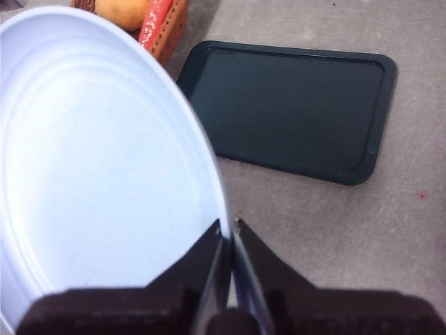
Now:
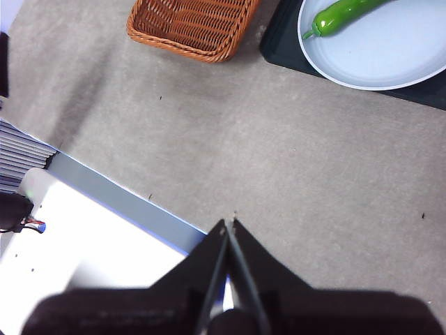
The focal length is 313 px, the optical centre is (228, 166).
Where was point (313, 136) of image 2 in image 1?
hidden
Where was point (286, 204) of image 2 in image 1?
hidden
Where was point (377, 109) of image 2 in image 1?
[278, 188]
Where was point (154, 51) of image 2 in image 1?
hidden
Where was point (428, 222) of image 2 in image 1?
hidden
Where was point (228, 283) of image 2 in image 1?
moved
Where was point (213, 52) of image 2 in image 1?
hidden
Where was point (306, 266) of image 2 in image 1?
out of view
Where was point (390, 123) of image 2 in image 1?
[293, 203]
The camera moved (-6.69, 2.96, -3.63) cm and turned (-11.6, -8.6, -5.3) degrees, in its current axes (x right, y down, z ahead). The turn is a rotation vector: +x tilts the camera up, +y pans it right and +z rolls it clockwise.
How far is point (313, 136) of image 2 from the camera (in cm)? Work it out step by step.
Same point in image 1: hidden, so can't triangulate
Depth ~ 39.5 cm
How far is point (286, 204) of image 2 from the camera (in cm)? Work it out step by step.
Same point in image 1: hidden, so can't triangulate
Depth ~ 39.0 cm
